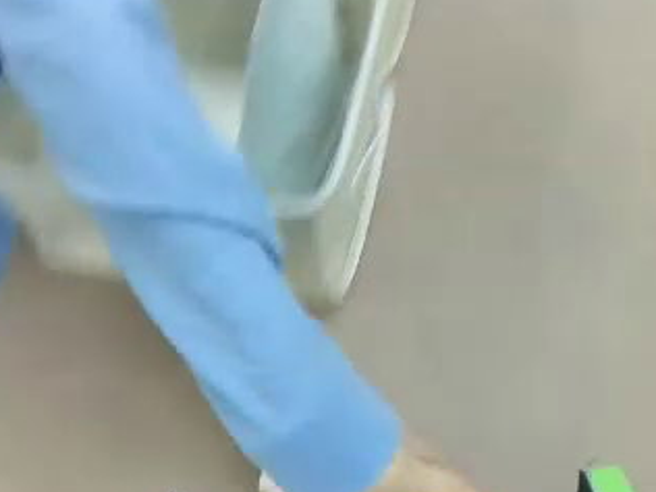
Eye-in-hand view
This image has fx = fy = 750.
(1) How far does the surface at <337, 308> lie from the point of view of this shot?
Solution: 58.8 cm
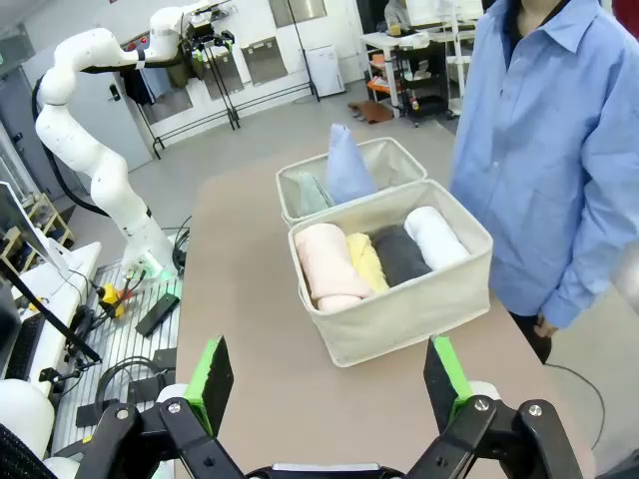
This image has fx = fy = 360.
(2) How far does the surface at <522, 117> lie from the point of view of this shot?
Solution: 52.8 cm
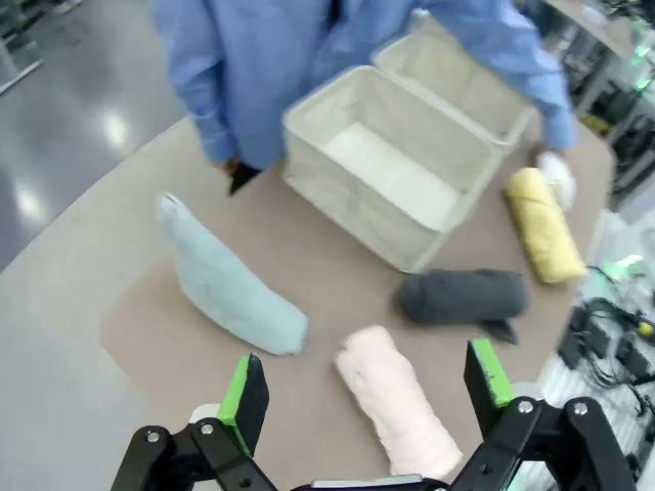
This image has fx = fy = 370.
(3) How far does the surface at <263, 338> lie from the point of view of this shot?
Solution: 47.4 cm
